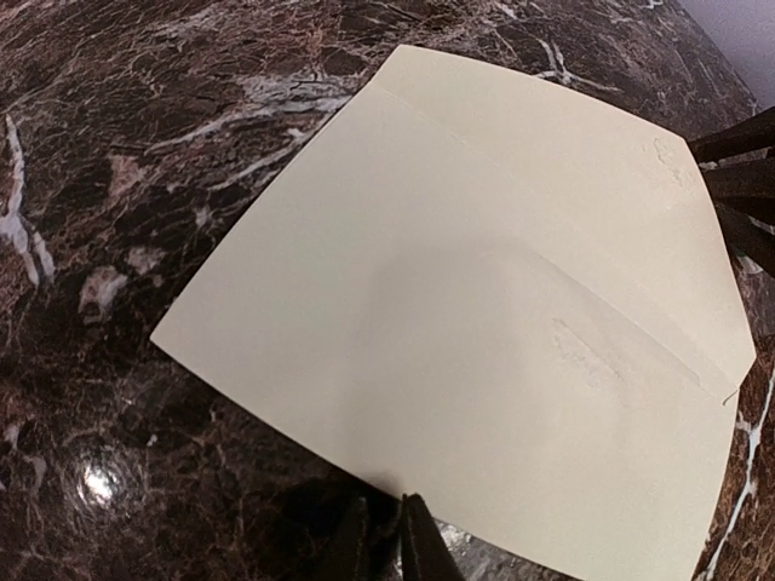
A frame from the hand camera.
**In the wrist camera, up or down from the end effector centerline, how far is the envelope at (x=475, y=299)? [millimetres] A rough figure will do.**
37 millimetres up in the tool frame.

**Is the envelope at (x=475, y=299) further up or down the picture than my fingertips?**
The envelope at (x=475, y=299) is further up in the picture.

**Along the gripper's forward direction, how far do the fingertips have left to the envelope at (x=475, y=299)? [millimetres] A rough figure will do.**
The envelope at (x=475, y=299): 45 millimetres.

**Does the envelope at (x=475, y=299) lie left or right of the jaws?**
The answer is right.

